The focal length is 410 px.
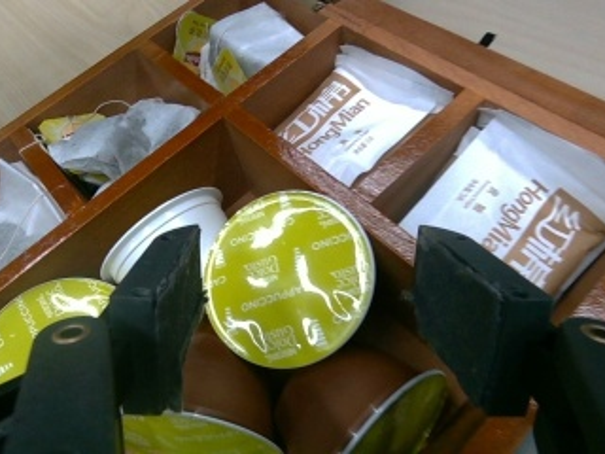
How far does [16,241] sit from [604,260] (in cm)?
19.7

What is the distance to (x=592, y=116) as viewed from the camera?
0.135 m

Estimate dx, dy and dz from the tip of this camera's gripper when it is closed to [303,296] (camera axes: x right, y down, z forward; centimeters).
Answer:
(0.0, 1.1, 0.4)

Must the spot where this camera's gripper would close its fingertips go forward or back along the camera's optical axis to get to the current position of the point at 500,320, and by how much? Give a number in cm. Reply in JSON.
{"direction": "back", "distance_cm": 4.4}

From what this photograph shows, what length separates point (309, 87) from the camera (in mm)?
169

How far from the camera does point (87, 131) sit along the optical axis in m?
0.148

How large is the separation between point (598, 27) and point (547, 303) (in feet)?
0.725

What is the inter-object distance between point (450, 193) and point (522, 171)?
0.081 ft

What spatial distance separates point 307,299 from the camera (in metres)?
0.116

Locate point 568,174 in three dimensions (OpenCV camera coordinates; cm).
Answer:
(8.1, -1.6, 13.1)

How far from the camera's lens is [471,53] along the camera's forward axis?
0.154m

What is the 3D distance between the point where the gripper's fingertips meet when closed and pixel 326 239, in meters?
0.012

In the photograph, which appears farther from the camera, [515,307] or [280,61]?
[280,61]

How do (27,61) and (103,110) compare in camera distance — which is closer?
(103,110)

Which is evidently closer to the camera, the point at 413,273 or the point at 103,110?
the point at 413,273

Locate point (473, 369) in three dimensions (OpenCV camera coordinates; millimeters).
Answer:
(30, 25, 75)

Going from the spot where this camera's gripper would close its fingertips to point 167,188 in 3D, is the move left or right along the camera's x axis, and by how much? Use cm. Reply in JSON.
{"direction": "left", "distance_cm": 5.0}

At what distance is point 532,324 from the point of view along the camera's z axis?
0.068 m

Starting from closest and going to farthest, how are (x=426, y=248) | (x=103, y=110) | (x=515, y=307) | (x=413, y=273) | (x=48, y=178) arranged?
(x=515, y=307)
(x=426, y=248)
(x=413, y=273)
(x=48, y=178)
(x=103, y=110)

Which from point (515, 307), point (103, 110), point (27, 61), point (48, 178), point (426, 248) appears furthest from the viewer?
point (27, 61)

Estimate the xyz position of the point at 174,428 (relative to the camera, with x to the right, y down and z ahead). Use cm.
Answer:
(-3.2, 5.1, 10.0)

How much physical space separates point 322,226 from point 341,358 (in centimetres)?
3.8

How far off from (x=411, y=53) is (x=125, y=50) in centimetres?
11.9

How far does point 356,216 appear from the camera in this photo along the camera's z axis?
0.402 feet

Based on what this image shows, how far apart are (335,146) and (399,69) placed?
37mm

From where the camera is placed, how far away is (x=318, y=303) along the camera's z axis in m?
0.115

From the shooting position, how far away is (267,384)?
0.120 metres
